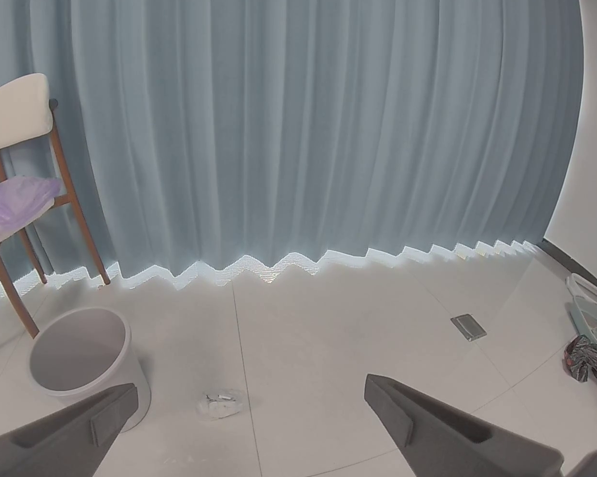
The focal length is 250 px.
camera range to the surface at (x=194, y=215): 33.4 inches
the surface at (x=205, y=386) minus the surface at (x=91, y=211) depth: -6.4 inches
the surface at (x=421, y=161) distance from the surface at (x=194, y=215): 34.5 inches
